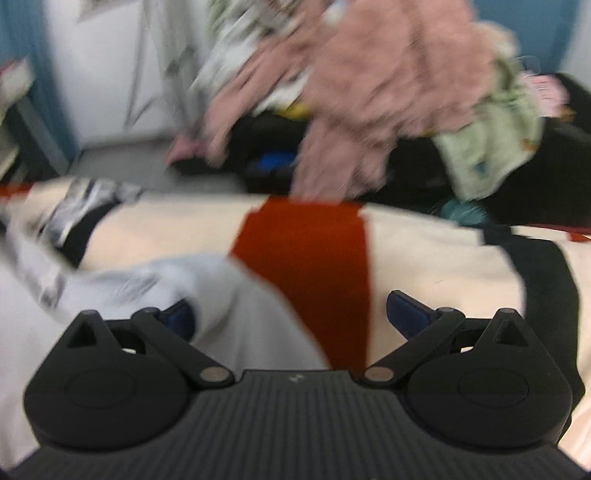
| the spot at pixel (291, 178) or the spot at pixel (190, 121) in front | the spot at pixel (291, 178) |
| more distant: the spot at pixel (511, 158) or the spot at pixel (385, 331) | the spot at pixel (511, 158) |
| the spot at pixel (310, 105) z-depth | 56.2 cm |
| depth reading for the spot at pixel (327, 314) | 15.5 cm |
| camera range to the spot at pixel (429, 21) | 41.7 cm |
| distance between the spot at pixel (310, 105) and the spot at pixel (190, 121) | 61.7 cm |
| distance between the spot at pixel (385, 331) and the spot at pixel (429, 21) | 63.6 cm |
